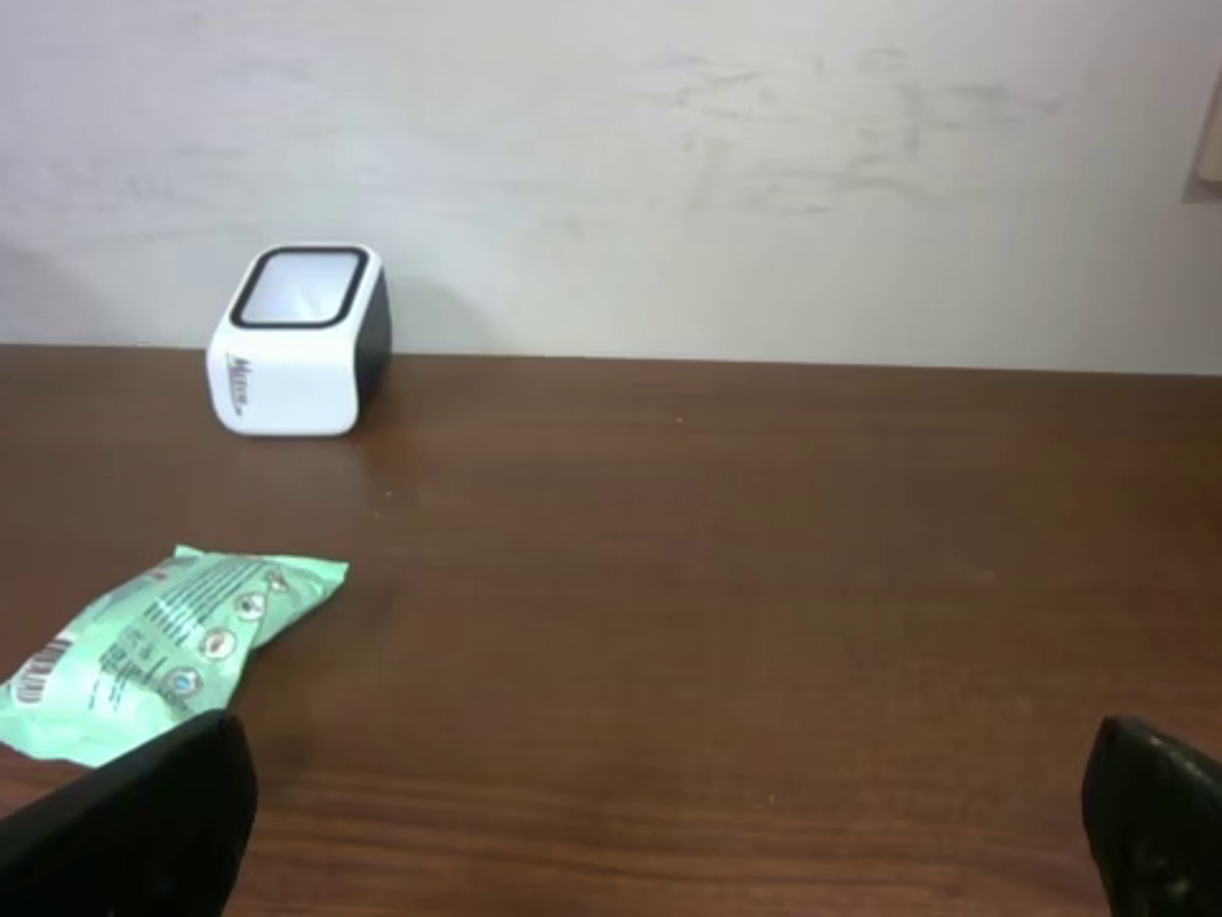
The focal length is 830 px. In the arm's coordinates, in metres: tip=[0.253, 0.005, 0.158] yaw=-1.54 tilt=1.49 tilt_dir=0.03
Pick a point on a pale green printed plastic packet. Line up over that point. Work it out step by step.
Pale green printed plastic packet: pixel (138, 666)
Going straight down, the gripper lands: below the picture
Error right in the picture ≈ -0.171 m
Error up in the picture ≈ 0.133 m
Picture right, in the arm's axes = (cos(yaw), sin(yaw)) = (cos(-1.54), sin(-1.54)) = (0.031, -1.000)
Picture up, in the arm's axes = (-sin(yaw), cos(yaw)) = (1.000, 0.031)
Move = error right · picture right + error up · picture up = -0.171 · (0.031, -1.000) + 0.133 · (1.000, 0.031) = (0.128, 0.175) m
Target = tip + move = (0.253, 0.005) + (0.128, 0.175) = (0.381, 0.180) m
Length of the move = √(0.128² + 0.175²) = 0.217 m
Lined up already (within 0.02 m)? 0.217 ≥ 0.02, so no
